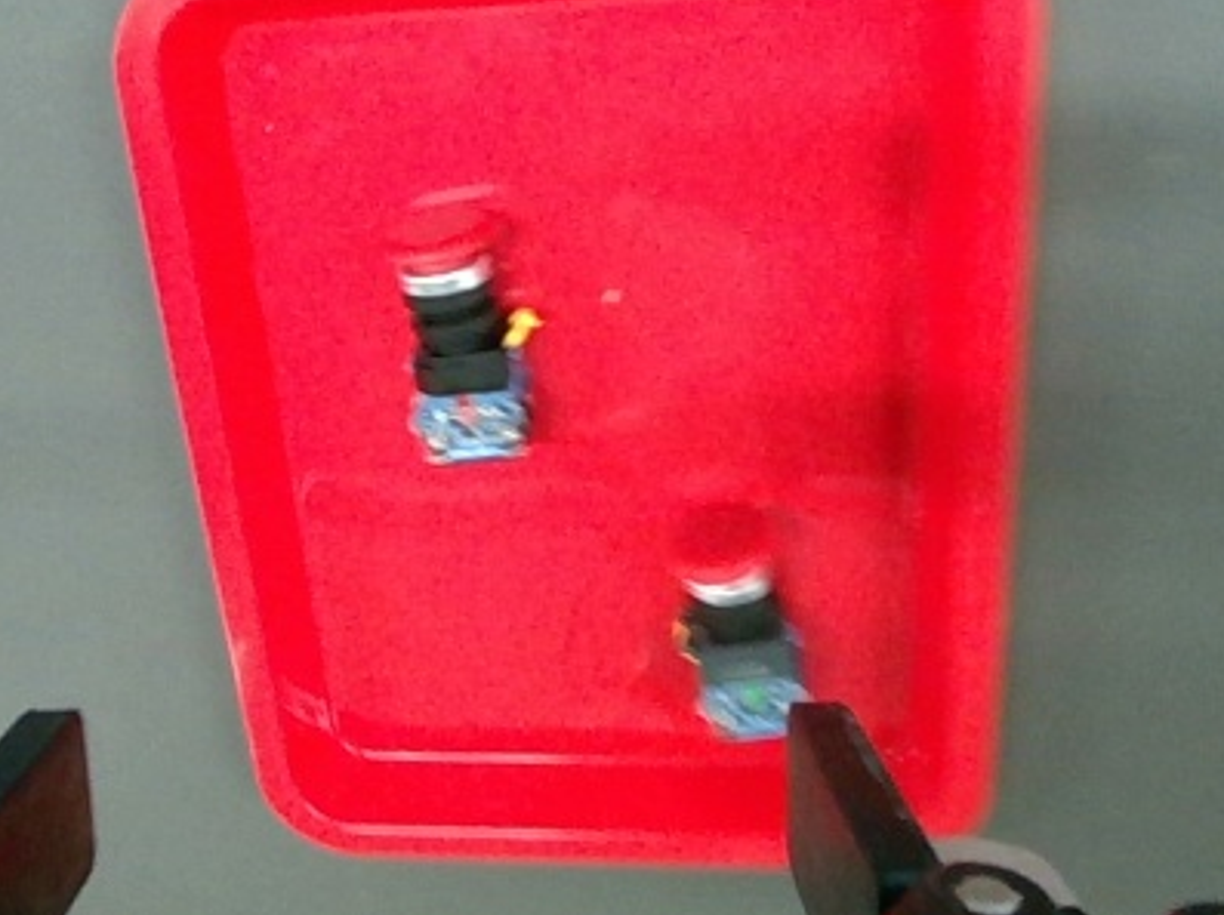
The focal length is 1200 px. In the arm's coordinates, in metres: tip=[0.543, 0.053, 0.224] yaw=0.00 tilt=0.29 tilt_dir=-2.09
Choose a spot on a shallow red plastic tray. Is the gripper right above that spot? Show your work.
Shallow red plastic tray: pixel (744, 121)
Where the gripper would land: (591, 282)
Offset right in the image ≈ 0.048 m
Offset up in the image ≈ 0.052 m
Image right, in the arm's axes = (cos(yaw), sin(yaw)) = (cos(0.00), sin(0.00)) = (1.000, 0.000)
Image up, in the arm's axes = (-sin(yaw), cos(yaw)) = (0.000, 1.000)
Move = offset right × image right + offset up × image up = 0.048 × (1.000, 0.000) + 0.052 × (0.000, 1.000) = (0.048, 0.052) m
Target = tip + move = (0.543, 0.053) + (0.048, 0.052) = (0.591, 0.105) m
Distance to move = √(0.048² + 0.052²) = 0.071 m
Lined up (within 0.02 m)? 0.071 ≥ 0.02, so no
